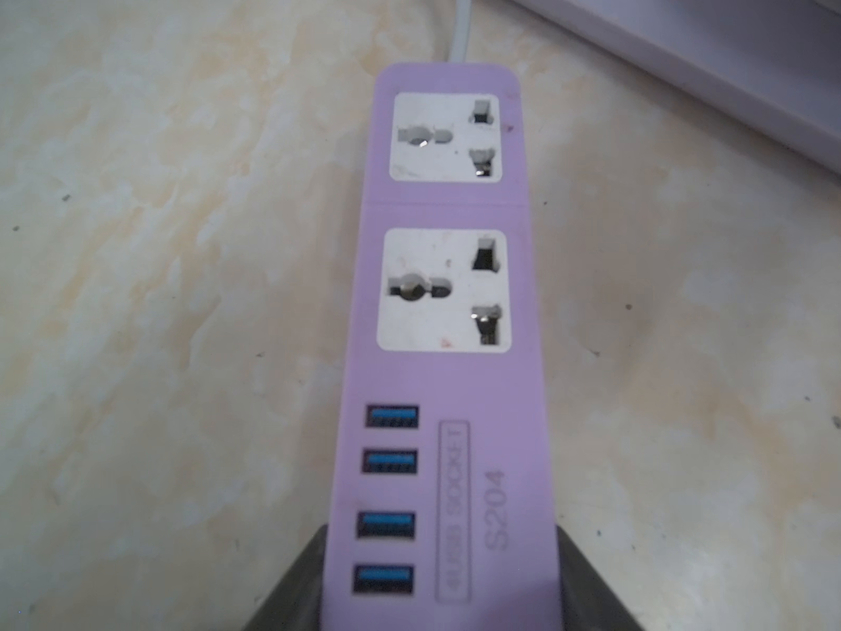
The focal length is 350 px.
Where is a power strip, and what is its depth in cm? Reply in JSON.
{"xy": [443, 535], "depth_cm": 6.9}
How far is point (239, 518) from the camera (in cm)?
10.2
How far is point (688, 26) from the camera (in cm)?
14.4
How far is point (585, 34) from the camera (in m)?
0.145
